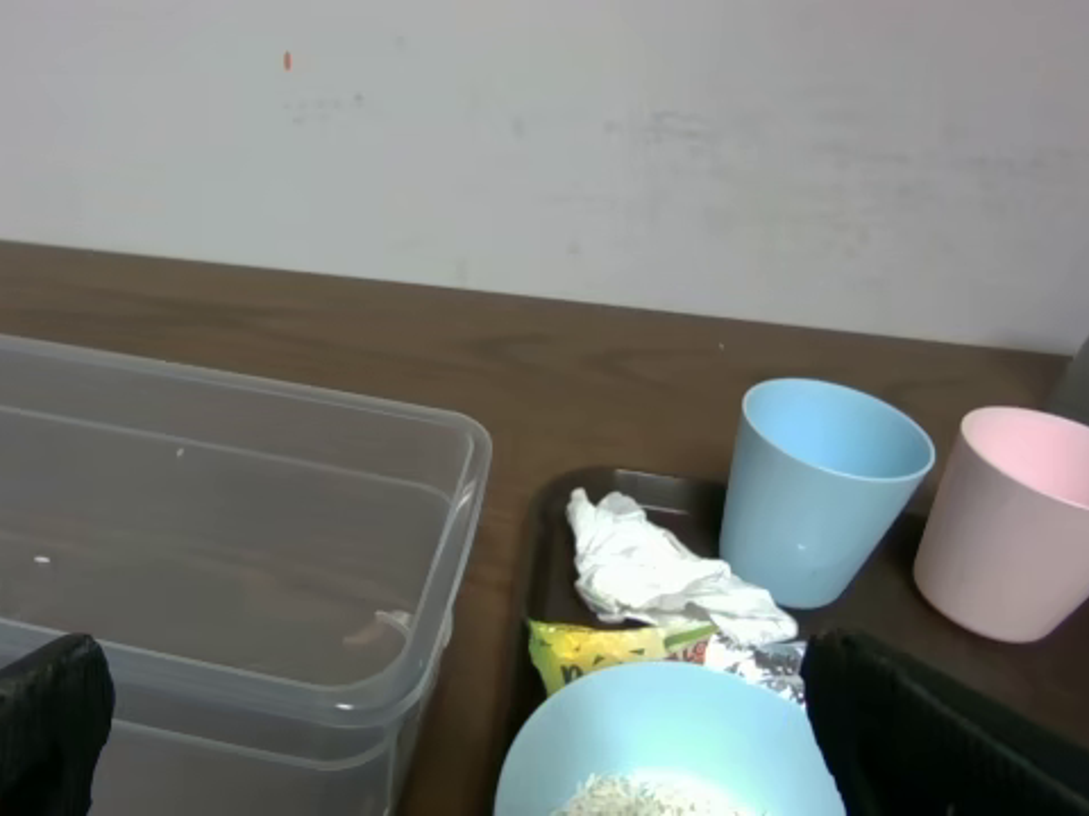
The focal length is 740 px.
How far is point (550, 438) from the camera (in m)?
0.439
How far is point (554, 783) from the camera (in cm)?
22.1
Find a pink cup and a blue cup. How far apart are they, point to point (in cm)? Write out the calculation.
Pink cup: pixel (1053, 499), depth ~ 27.0 cm
Blue cup: pixel (815, 520), depth ~ 29.1 cm
Offset in the image plane ~ 8.0 cm
Depth offset = 29.1 - 27.0 = 2.1 cm
Total distance = sqrt(offset in the image plane**2 + depth offset**2) = sqrt(8.0**2 + 2.1**2) = 8.3 cm
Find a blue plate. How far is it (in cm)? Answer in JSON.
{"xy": [649, 715], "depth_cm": 23.7}
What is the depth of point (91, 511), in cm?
32.8
